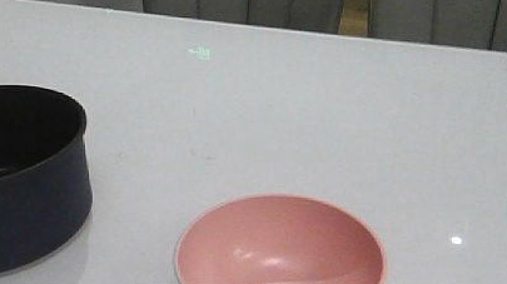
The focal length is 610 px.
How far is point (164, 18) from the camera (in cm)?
98.4
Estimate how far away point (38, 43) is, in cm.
89.5
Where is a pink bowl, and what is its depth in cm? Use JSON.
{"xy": [258, 242], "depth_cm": 45.3}
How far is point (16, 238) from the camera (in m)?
0.452
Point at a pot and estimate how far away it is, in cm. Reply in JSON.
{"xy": [11, 185], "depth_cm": 42.5}
